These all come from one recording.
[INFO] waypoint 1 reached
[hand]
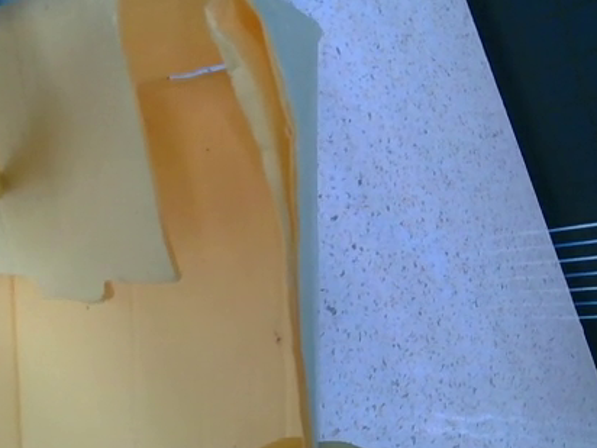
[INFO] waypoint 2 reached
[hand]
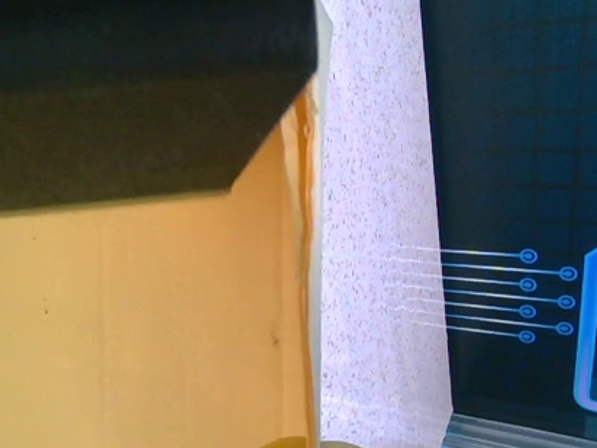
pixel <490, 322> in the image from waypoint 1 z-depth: 40.6 centimeters
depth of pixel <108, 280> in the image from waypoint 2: 15.6 centimeters
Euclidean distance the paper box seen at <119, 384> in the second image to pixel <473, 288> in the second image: 53.4 centimeters
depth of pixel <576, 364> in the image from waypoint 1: 53.2 centimeters
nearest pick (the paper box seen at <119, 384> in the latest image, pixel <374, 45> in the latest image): the paper box seen at <119, 384> in the latest image
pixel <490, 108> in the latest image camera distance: 52.4 centimeters
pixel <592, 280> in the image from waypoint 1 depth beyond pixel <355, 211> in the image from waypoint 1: 24.3 centimeters
